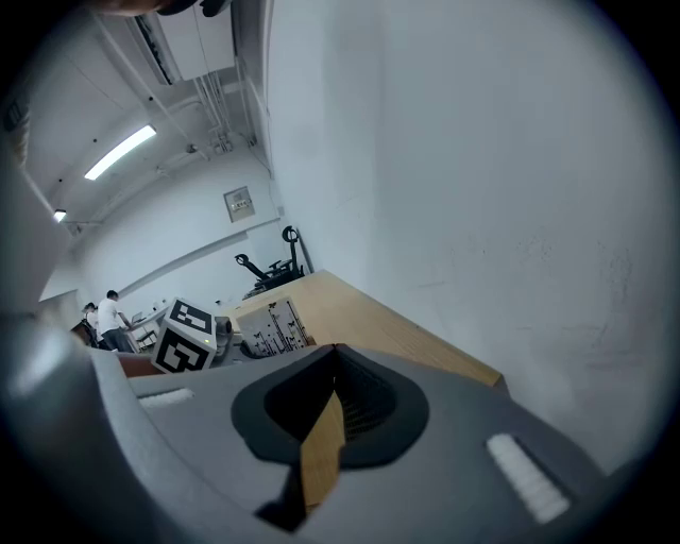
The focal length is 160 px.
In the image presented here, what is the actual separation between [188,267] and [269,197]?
199.7 cm

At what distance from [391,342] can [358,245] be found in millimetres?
264

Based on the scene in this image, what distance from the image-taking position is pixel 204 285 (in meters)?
2.52

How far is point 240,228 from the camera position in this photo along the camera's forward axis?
2530 millimetres

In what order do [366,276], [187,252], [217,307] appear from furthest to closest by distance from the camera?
[217,307] > [187,252] > [366,276]

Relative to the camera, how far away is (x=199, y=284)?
8.133ft

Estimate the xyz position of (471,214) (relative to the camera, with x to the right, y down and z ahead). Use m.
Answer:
(0.150, -0.060, 0.142)

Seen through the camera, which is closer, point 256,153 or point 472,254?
point 472,254

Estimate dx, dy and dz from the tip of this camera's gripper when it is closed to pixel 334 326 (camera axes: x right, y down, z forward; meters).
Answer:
(0.003, 0.100, 0.299)

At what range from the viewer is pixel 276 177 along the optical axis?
1.89 m

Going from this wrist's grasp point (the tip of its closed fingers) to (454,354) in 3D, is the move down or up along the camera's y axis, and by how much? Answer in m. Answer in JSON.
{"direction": "down", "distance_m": 0.088}

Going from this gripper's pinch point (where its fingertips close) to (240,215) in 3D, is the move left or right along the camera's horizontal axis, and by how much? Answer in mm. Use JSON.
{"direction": "left", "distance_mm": 1639}

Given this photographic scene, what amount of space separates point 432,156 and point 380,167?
0.11 m

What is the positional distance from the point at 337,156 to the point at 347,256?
31.2 centimetres

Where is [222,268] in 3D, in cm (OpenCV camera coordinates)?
(-206.4, 0.3, 259.2)

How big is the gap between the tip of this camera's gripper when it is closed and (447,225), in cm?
19.8

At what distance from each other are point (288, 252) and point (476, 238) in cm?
283.4

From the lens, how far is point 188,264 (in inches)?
92.80

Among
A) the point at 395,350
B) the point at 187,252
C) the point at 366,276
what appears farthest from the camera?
the point at 187,252

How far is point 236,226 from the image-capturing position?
2498 mm

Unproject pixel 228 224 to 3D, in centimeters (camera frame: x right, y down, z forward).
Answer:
(-185.1, -75.5, 245.0)

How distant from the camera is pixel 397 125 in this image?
175mm

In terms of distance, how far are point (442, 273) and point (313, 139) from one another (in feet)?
1.78

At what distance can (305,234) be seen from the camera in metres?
1.28

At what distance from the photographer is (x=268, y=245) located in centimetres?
273.5

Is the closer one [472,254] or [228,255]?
[472,254]

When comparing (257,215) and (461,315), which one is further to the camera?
(257,215)
